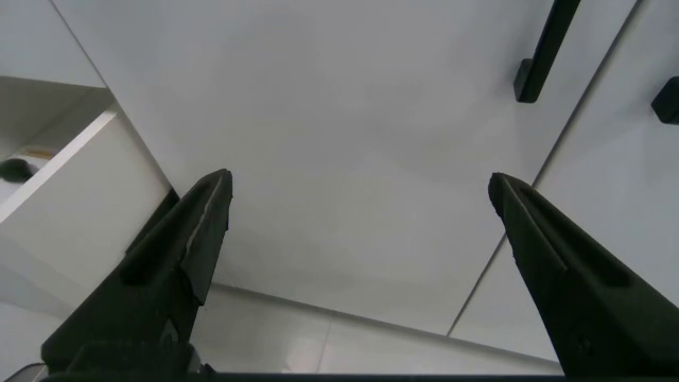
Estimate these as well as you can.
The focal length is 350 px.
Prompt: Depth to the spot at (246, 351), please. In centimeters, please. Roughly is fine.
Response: 54

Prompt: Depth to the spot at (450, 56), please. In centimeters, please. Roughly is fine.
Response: 24

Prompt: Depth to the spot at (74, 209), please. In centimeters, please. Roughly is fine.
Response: 35

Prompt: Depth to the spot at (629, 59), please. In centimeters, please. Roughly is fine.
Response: 20

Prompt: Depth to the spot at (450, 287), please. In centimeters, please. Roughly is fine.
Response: 43

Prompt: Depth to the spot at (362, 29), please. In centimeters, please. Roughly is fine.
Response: 24

